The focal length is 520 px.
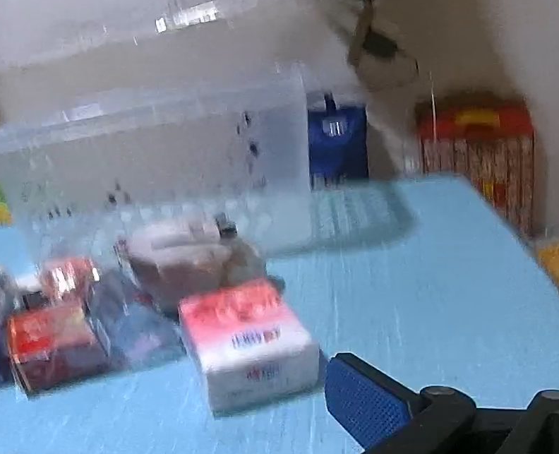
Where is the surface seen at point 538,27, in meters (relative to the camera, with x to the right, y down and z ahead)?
(0.590, -0.421, 0.995)

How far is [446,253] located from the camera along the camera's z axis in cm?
35.8

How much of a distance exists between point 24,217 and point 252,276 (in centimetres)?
20.1

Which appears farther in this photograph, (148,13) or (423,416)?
(148,13)

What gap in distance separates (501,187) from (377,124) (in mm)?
307

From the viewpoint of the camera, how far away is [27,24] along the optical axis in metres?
1.131

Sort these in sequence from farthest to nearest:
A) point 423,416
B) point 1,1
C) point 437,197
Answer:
point 1,1 → point 437,197 → point 423,416

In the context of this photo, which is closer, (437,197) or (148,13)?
(437,197)

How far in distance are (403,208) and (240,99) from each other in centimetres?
19.1

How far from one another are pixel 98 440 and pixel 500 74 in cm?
109.5

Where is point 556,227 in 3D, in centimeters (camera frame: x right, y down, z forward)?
(67.3, 0.1, 113.9)

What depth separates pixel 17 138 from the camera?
0.342m

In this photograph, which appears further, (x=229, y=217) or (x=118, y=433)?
(x=229, y=217)

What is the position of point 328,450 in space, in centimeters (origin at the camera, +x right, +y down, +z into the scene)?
(2.3, 8.9, 19.9)

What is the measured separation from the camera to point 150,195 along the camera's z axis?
37.0 cm

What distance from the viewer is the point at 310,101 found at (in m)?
1.110

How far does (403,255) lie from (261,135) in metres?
0.129

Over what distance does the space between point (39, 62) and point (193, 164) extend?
1.024 m

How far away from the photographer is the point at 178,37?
1109mm

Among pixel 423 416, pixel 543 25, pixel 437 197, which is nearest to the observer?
pixel 423 416

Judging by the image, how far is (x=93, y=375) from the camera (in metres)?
0.259

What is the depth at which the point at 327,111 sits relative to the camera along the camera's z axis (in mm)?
1080

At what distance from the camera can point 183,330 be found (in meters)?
0.266
